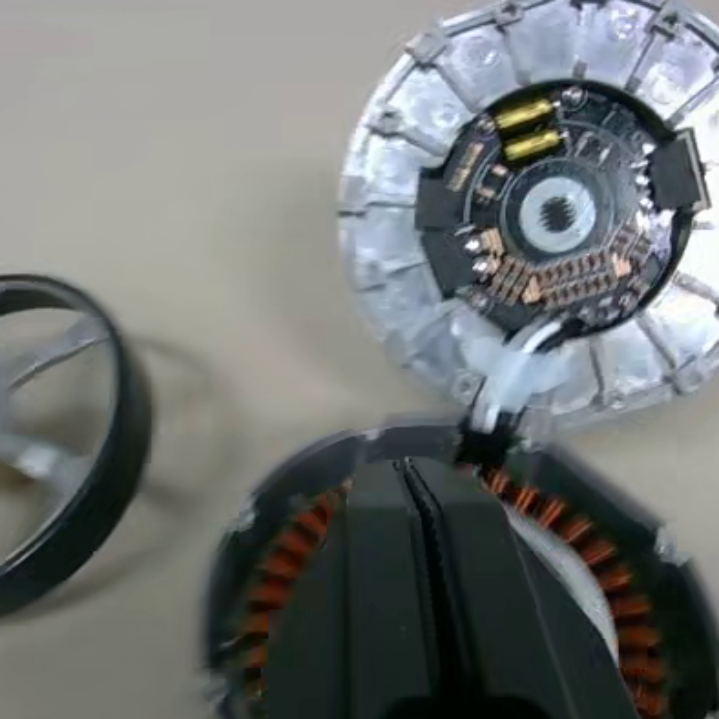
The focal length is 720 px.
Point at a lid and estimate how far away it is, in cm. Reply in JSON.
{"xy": [568, 223], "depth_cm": 14.7}
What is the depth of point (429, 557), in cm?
7.3
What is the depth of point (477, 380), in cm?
14.9
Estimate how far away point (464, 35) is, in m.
0.139
